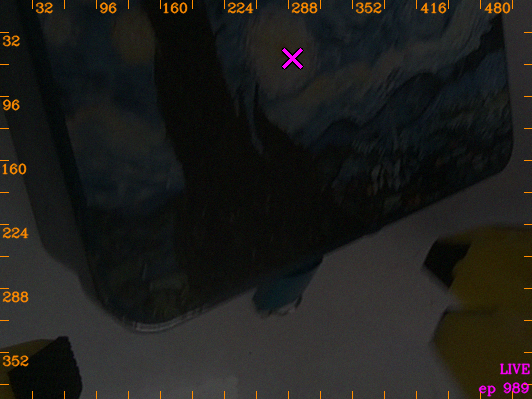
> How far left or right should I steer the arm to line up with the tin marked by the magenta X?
left: 1.0 centimetres
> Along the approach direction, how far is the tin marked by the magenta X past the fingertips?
roughly 7.2 centimetres
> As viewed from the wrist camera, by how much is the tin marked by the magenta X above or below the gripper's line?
up: 3.9 centimetres
